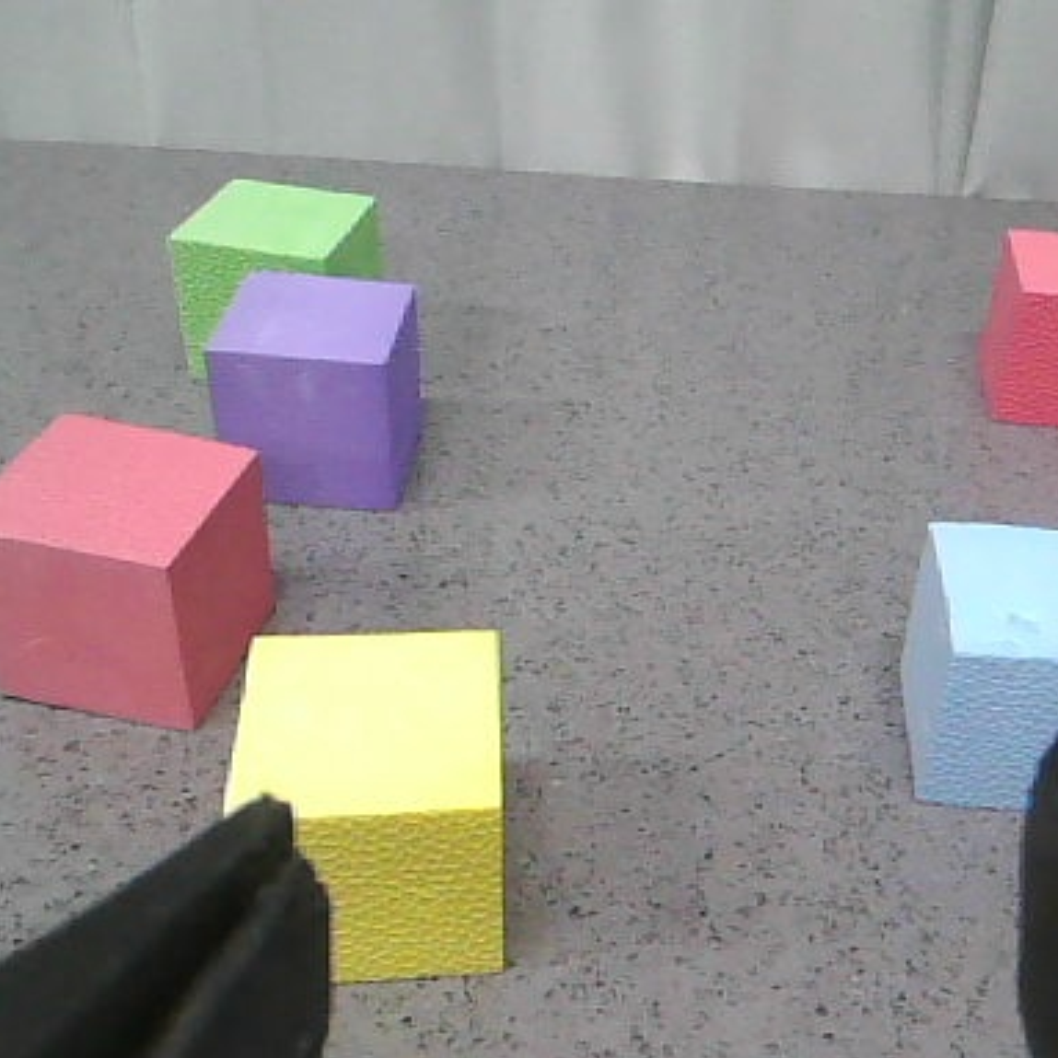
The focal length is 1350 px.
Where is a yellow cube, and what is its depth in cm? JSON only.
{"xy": [363, 730], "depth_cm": 31.6}
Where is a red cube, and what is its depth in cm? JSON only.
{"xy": [117, 573], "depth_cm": 36.0}
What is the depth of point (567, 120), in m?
0.74
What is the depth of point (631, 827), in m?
0.38
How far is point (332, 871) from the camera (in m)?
0.31
